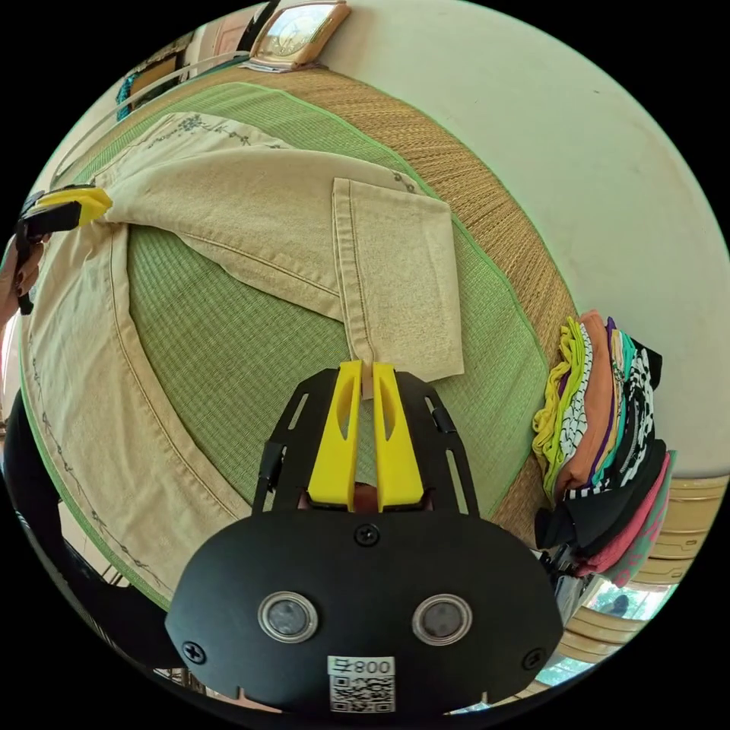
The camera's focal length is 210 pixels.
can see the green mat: Yes
